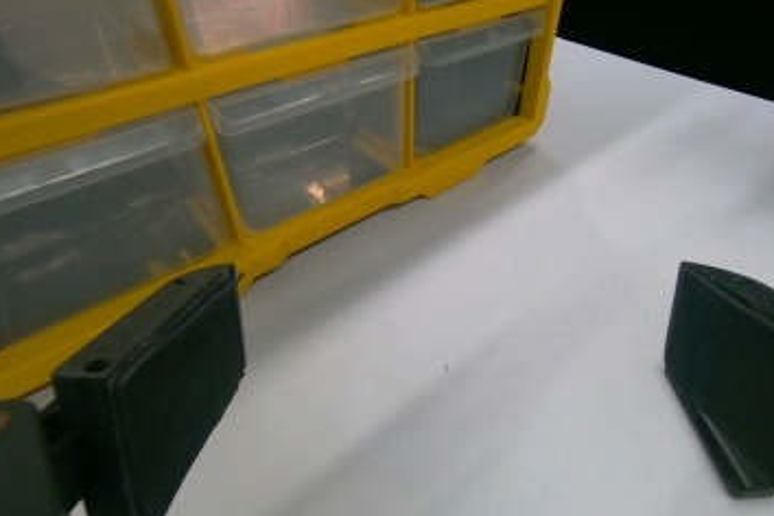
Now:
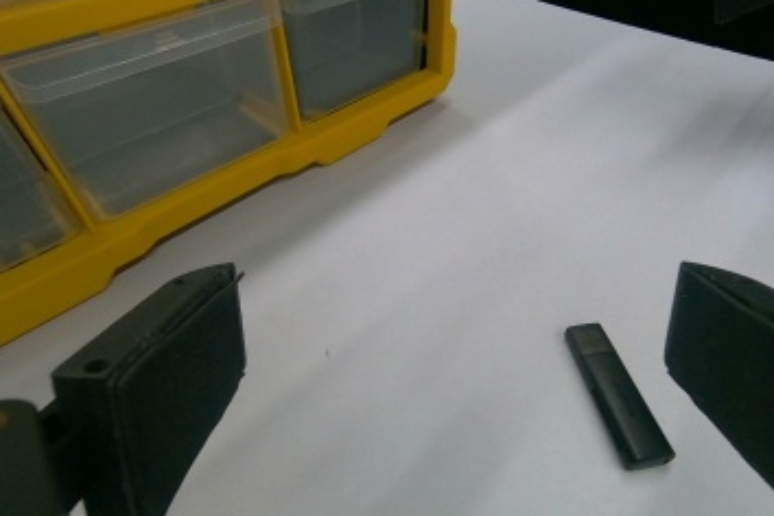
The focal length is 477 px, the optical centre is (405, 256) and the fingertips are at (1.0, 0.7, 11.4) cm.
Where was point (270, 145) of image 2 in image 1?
[385, 177]
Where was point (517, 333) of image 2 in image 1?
[618, 362]
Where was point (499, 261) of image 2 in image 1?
[596, 295]
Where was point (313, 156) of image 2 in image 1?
[420, 189]
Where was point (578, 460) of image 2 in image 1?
[686, 484]
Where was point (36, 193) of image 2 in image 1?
[199, 209]
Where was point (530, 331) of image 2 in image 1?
[630, 361]
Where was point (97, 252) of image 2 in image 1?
[243, 262]
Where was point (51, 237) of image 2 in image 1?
[206, 247]
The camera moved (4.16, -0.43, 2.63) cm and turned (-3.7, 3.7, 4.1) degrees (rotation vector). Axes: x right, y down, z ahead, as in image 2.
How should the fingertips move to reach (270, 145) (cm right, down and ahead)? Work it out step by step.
Match in image 1: (385, 177)
Lens distortion: small
Corrected for the turn = (385, 177) rotated by (3.7, -3.7, -4.1) degrees = (347, 147)
Shift in x = 347 - 270 = 77 px
Pixels from centre = 347 - 405 = -58 px
Depth = (focal length × move right - pixels from centre × move ahead) / shift = (477 × 4.16 - (-58) × 2.63) / 77 = (1984.32 - (-152.54)) / 77 = 2136.86 / 77 = 27.8 cm
Right of the camera = (x - centre x) × depth / focal length = (270 - 405) × 27.8 / 477 = -7.9 cm
Down from the camera = (y - centre y) × depth / focal length = (145 - 256) × 27.8 / 477 = -6.5 cm
Offset = (right, down, depth) - fingertips = (-7.9, -6.5, 27.8) - (1.0, 0.7, 11.4) = (-8.9, -7.2, 16.4) cm
Between the fingers? no
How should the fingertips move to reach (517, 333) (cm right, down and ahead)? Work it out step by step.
Match in image 1: (618, 362)
Lens distortion: small
Corrected for the turn = (618, 362) rotated by (3.7, -3.7, -4.1) degrees = (586, 314)
Shift in x = 586 - 517 = 69 px
Pixels from centre = 586 - 405 = 181 px
Depth = (focal length × move right - pixels from centre × move ahead) / shift = (477 × 4.16 - 181 × 2.63) / 69 = (1984.32 - 476.03) / 69 = 1508.29 / 69 = 21.9 cm
Right of the camera = (x - centre x) × depth / focal length = (517 - 405) × 21.9 / 477 = 5.1 cm
Down from the camera = (y - centre y) × depth / focal length = (333 - 256) × 21.9 / 477 = 3.5 cm
Offset = (right, down, depth) - fingertips = (5.1, 3.5, 21.9) - (1.0, 0.7, 11.4) = (4.1, 2.8, 10.5) cm
Between the fingers? no
